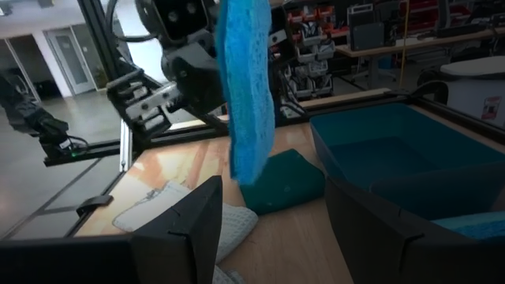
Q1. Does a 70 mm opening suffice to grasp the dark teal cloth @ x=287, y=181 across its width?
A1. no

